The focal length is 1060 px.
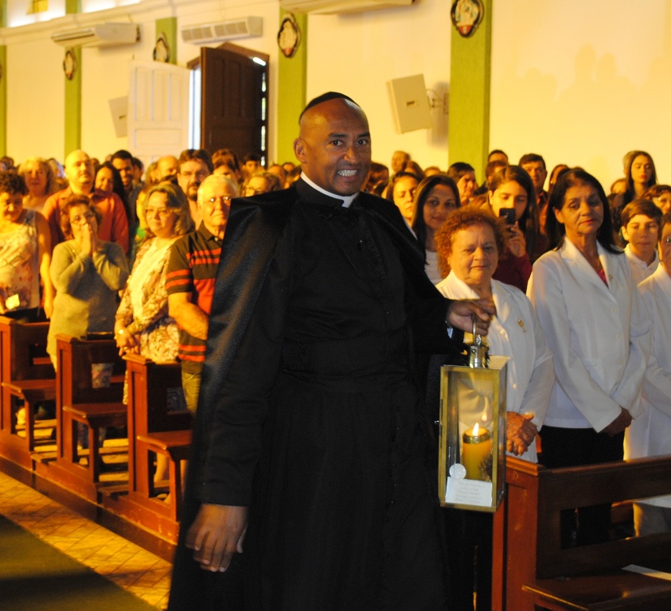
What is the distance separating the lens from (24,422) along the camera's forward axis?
25.8 ft

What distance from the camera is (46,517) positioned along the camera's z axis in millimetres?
5738

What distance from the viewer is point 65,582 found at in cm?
470

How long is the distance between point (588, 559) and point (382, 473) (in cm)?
101

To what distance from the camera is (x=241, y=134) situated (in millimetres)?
14992

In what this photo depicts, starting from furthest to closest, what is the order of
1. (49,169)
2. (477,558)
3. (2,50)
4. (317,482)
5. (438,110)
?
(2,50) → (438,110) → (49,169) → (477,558) → (317,482)

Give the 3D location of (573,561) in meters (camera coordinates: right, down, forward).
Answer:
(0.77, 0.83, 3.42)

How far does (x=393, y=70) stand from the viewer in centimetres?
1305

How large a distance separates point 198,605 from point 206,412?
0.52m

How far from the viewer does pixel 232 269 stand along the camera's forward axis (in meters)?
2.77

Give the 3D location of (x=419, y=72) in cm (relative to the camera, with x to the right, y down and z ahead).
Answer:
(101, -281, 1277)

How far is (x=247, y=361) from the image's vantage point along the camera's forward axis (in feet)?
8.92

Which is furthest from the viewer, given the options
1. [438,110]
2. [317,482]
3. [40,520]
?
[438,110]

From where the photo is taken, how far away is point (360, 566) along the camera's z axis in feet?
9.34

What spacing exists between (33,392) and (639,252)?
393cm

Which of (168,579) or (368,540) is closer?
(368,540)

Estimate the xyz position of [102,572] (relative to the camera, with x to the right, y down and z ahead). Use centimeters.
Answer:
(-107, 123, 485)

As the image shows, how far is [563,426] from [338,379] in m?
1.90

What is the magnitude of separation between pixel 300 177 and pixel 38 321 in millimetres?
5459

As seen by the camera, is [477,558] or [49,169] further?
[49,169]

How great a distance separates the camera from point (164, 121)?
15750 millimetres

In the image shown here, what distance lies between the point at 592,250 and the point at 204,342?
1.88 meters

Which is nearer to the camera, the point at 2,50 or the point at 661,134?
the point at 661,134
